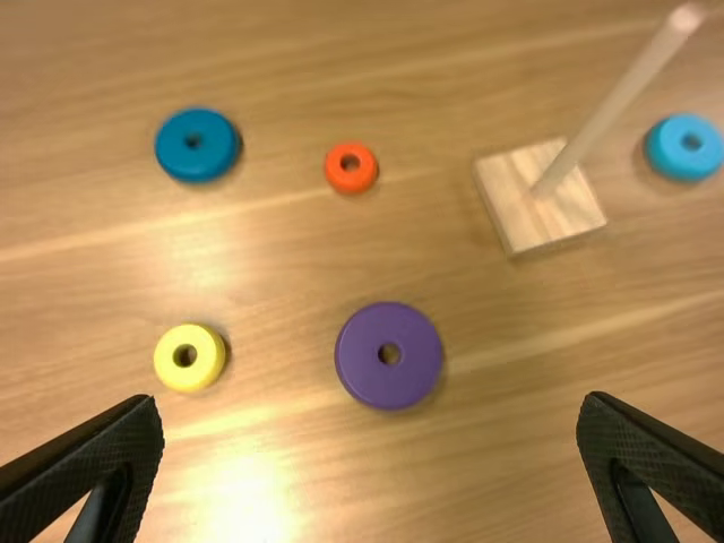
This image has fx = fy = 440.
Is the point at (552, 34) at a shallower depth than the point at (333, 161)? no
Identify the one closer to the camera: the point at (121, 476) or the point at (308, 362). the point at (121, 476)
From where this photo was taken, how far away is the point at (75, 459)? ~63 mm
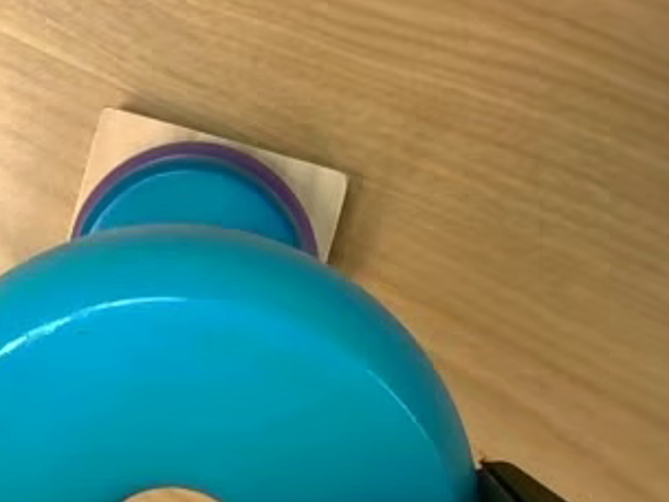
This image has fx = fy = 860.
Is the point at (170, 241) at a shallower depth than the point at (243, 38)? yes
Identify the one closer to the camera: the point at (148, 437) or the point at (375, 192). the point at (148, 437)
From where this photo was taken, how far away is the point at (463, 36)? ~299 mm
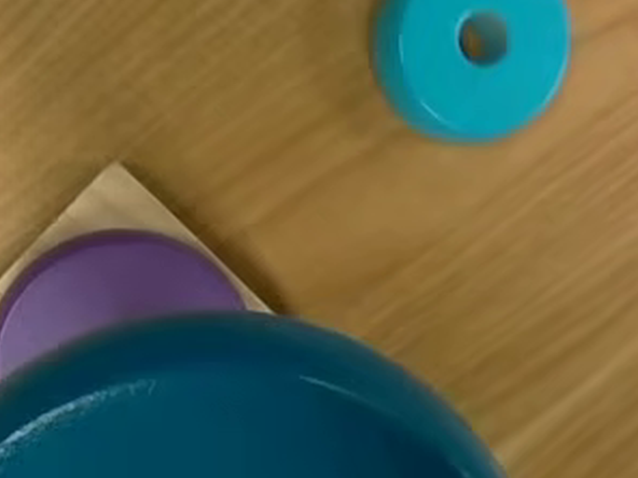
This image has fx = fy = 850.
Is the point at (298, 431) at a shallower depth than the point at (453, 13)? yes
Identify the one closer to the camera: the point at (223, 240) or the point at (126, 336). the point at (126, 336)
From where this photo was taken, how far away is the point at (182, 162)? ~269 mm
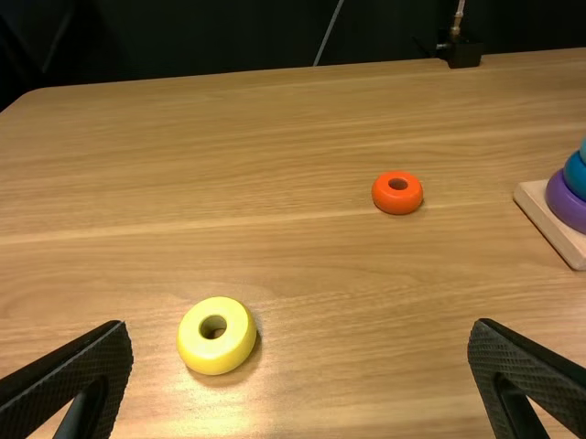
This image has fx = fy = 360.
Is the point at (129, 239) at a shallower depth than the point at (10, 114)? yes
Identify the one closer to the camera: the point at (530, 124) or the point at (227, 421). the point at (227, 421)
From where this photo was taken, how far away is the point at (179, 230)? ~310 mm
